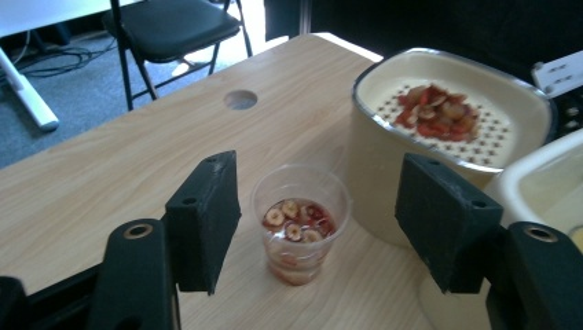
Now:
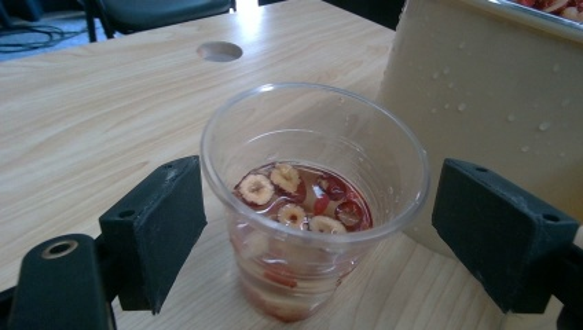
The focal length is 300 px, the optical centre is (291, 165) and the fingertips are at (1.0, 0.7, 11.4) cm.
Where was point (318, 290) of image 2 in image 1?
[308, 266]
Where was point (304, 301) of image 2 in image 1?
[303, 273]
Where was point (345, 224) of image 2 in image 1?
[322, 233]
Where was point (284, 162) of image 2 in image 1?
[289, 199]
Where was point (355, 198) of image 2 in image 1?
[327, 217]
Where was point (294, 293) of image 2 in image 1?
[297, 269]
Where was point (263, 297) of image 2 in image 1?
[282, 272]
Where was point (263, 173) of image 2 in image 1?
[278, 207]
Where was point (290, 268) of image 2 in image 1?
[294, 257]
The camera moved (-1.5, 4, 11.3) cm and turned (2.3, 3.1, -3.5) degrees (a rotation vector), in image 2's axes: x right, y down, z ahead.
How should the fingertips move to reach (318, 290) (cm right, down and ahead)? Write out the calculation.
Same point in image 1: (308, 266)
Lens distortion: small
With the camera's turn undone = (308, 266) rotated by (-2.3, -3.1, 3.5) degrees = (285, 280)
Parallax in x = 285 - 318 = -33 px
Pixels from centre = 285 - 291 = -6 px
Depth = (focal length * move right - pixels from centre * move ahead) / parallax = (300 * (-1.5) - (-6) * 11.3) / (-33) = (-450 - (-67.8)) / (-33) = -382.2 / (-33) = 11.6 cm
Right of the camera = (x - centre x) * depth / focal length = (318 - 291) * 11.6 / 300 = 1.0 cm
Down from the camera = (y - centre y) * depth / focal length = (290 - 165) * 11.6 / 300 = 4.8 cm
Offset = (right, down, depth) - fingertips = (1.0, 4.8, 11.6) - (1.0, 0.7, 11.4) = (0.0, 4.1, 0.2) cm
Would the fingertips close on that exact spot? no
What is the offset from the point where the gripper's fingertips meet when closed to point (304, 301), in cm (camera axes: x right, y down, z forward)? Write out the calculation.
Same point in image 1: (303, 273)
Lens distortion: small, but the parallax is too slight for a reliable depth
Depth: about 13.1 cm
Right of the camera = (x - centre x) * depth / focal length = (304 - 291) * 13.1 / 300 = 0.6 cm
Down from the camera = (y - centre y) * depth / focal length = (301 - 165) * 13.1 / 300 = 5.9 cm
Offset = (right, down, depth) - fingertips = (0.6, 5.9, 13.1) - (1.0, 0.7, 11.4) = (-0.4, 5.2, 1.7) cm
Would the fingertips close on that exact spot? no
